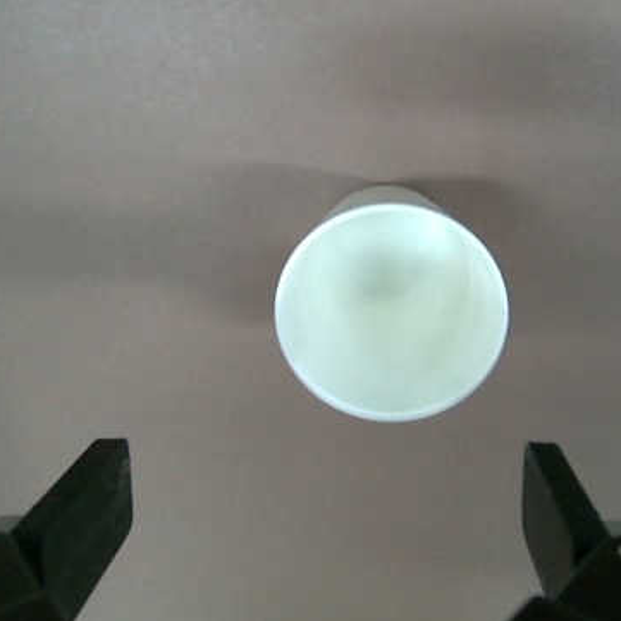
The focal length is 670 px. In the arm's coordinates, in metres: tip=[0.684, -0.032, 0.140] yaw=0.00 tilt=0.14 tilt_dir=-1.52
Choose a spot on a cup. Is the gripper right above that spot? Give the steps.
Cup: pixel (391, 296)
Where the gripper would land: (343, 291)
Error right in the picture ≈ 0.021 m
Error up in the picture ≈ -0.003 m
Picture right, in the arm's axes = (cos(yaw), sin(yaw)) = (cos(0.00), sin(0.00)) = (1.000, 0.000)
Picture up, in the arm's axes = (-sin(yaw), cos(yaw)) = (0.000, 1.000)
Move = error right × picture right + error up × picture up = 0.021 × (1.000, 0.000) + (-0.003) × (0.000, 1.000) = (0.021, -0.003) m
New position = tip + move = (0.684, -0.032) + (0.021, -0.003) = (0.705, -0.035) m
Length of the move = √(0.021² + (-0.003)²) = 0.021 m
Lined up (within 0.02 m)? 0.021 ≥ 0.02, so no
